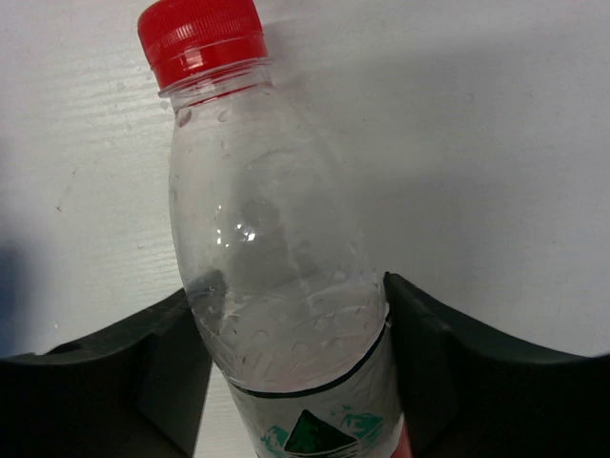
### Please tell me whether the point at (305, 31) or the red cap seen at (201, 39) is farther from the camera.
the point at (305, 31)

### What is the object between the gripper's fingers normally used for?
It is a bottle, normally used for holding a drink or other liquid.

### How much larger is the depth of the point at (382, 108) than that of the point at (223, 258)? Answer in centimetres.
roughly 3.3 cm

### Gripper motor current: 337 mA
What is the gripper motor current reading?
The gripper motor current is 337 mA.

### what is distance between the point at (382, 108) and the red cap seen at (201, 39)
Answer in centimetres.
roughly 7.1 cm

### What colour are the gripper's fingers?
The gripper's fingers are black.

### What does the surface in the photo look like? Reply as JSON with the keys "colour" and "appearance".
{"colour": "white or pale grey", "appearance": "flat and plain"}

